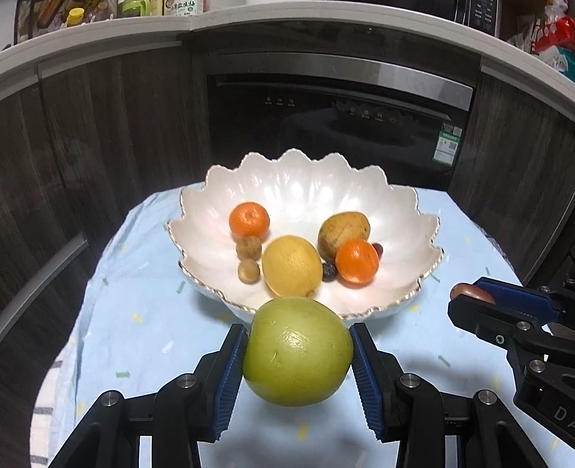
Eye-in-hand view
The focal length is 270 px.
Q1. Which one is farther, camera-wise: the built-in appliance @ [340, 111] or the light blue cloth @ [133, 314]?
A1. the built-in appliance

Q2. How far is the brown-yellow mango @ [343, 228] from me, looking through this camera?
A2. 29.2 centimeters

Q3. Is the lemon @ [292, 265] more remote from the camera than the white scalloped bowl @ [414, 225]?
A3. nope

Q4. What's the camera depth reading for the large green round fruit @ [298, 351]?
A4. 8.8 centimeters

